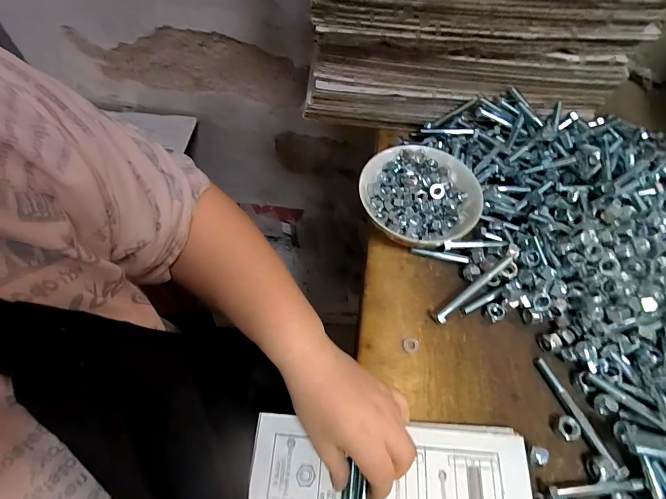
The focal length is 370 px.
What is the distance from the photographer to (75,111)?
190 mm

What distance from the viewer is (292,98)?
2.662 feet

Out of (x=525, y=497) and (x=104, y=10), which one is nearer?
(x=525, y=497)

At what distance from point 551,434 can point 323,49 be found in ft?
1.54

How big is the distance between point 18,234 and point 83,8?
0.81m

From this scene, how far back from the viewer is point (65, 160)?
0.548 feet

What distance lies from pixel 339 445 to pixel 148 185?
0.742 feet

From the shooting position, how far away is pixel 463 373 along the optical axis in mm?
357

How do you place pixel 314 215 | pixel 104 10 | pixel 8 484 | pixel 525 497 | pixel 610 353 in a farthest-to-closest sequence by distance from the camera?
pixel 314 215
pixel 104 10
pixel 610 353
pixel 525 497
pixel 8 484

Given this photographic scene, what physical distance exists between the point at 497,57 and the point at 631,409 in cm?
40.3

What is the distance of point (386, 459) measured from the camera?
25.8 cm

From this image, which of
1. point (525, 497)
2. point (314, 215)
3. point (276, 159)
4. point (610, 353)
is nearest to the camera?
point (525, 497)

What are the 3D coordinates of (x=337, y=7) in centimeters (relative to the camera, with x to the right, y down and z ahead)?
(0.5, -26.1, 39.4)

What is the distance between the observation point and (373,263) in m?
0.41

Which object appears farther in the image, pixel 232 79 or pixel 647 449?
pixel 232 79

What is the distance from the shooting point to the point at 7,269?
147 millimetres

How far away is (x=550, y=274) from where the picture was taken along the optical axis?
377 millimetres

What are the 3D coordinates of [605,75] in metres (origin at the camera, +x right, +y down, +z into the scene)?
(0.340, -0.218, 0.456)

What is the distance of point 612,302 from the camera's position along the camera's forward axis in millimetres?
359

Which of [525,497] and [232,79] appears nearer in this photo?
[525,497]

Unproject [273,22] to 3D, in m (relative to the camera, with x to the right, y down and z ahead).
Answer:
(-0.107, -0.409, 0.659)

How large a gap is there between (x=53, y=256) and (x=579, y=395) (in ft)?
1.42

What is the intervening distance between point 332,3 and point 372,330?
0.35 m
